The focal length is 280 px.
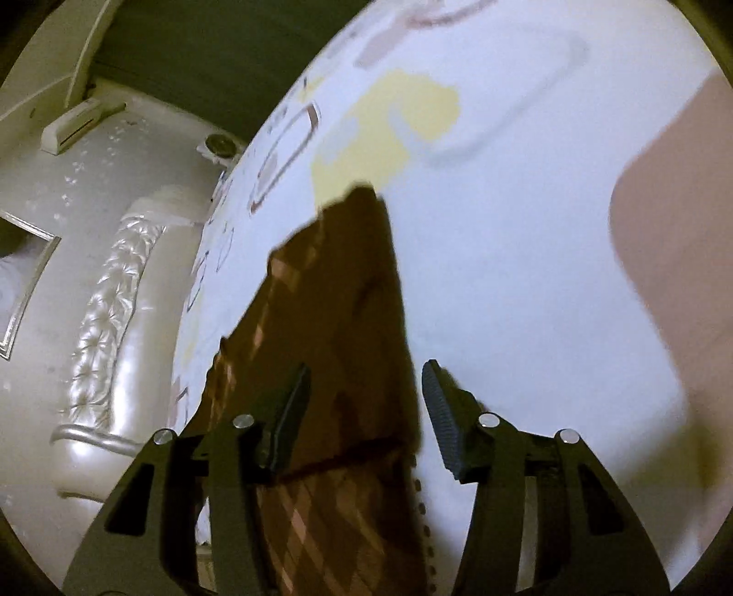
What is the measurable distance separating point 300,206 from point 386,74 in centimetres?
20.8

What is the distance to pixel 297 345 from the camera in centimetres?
20.2

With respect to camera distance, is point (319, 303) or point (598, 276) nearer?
point (598, 276)

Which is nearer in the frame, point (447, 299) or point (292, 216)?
point (447, 299)

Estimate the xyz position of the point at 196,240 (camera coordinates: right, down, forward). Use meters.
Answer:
(-0.966, -0.310, 1.389)

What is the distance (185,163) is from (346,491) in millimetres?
2744

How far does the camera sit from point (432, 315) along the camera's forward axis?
136mm

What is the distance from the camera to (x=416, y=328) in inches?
5.57

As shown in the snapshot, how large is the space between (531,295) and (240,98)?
3.080 m

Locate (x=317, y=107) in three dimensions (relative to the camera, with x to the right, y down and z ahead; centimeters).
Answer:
(-9.7, -37.4, 47.1)

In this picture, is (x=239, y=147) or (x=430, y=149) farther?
(x=239, y=147)

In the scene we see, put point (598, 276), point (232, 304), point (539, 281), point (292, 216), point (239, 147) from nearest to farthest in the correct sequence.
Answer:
point (598, 276) < point (539, 281) < point (292, 216) < point (232, 304) < point (239, 147)

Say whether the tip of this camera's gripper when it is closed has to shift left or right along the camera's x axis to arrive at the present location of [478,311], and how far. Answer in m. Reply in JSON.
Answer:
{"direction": "right", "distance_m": 0.048}

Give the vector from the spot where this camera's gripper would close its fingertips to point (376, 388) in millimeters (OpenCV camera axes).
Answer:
(4, 9, 5)

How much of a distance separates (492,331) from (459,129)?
0.443 ft

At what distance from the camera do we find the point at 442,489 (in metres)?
0.098

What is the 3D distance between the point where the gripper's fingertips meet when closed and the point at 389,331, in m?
0.028

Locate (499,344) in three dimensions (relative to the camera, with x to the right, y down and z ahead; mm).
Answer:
(54, 20, 106)

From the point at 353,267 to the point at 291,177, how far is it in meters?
0.299

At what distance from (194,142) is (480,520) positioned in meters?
3.186

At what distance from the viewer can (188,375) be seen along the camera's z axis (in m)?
0.654

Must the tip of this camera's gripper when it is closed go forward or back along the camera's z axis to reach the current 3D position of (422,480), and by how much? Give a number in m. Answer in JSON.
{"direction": "back", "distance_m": 0.023}

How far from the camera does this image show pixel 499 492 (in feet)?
0.157

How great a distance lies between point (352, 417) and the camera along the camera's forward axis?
13.4 cm

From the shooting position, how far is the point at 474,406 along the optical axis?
83 mm

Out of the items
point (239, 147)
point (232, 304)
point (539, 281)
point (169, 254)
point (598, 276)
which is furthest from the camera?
point (239, 147)

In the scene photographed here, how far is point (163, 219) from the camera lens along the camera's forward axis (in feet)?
4.337
